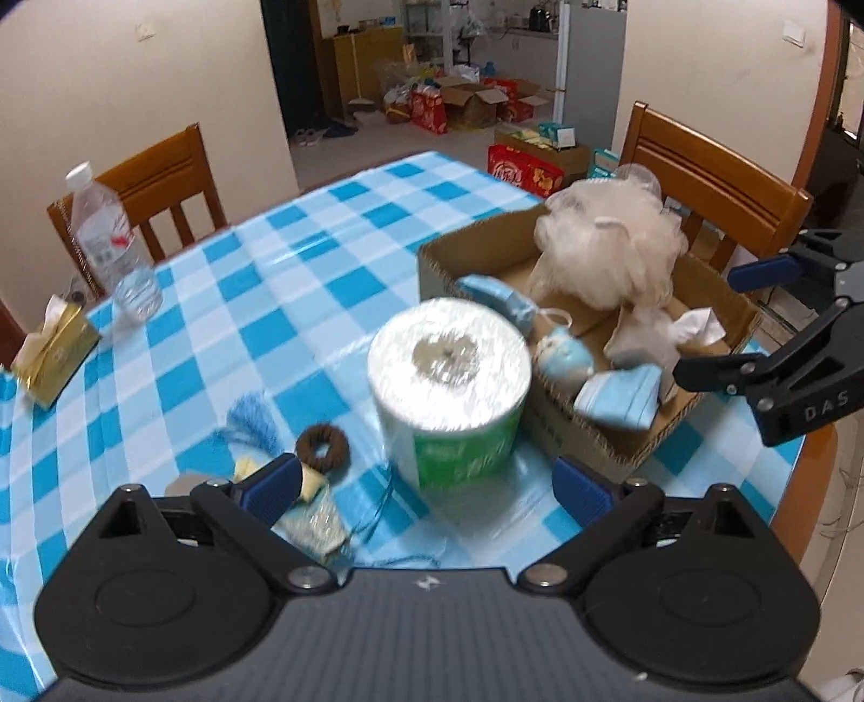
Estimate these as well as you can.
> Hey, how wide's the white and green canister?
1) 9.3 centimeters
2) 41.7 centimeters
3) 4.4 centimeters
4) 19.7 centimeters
1
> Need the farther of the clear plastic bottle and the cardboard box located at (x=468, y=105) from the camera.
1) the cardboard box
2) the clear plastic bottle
1
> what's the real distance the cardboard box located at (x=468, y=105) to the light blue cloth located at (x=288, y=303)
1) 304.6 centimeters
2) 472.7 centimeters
1
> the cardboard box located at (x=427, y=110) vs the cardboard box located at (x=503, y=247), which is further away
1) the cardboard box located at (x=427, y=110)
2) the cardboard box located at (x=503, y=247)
1
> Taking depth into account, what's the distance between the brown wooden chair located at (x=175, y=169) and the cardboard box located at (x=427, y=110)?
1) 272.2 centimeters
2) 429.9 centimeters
1
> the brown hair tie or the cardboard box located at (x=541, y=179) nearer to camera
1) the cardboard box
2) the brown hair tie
2
